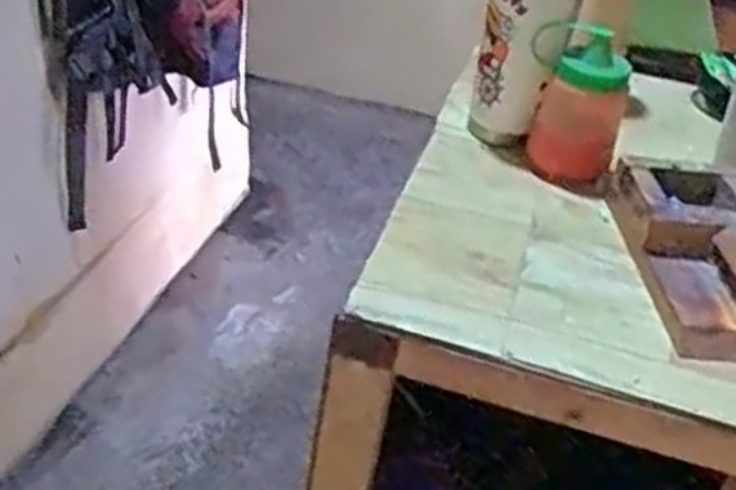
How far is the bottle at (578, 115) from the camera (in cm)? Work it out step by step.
Edges: (606, 28), (555, 183)
Physical size: about 14.0 cm
Size in the image = sqrt((606 - 555)^2 + (183 - 28)^2) = 163 px
Focal length: about 950 px
Distance = focal length * physical size / size in the image = 950 * 14.0 / 163 = 81.6 cm
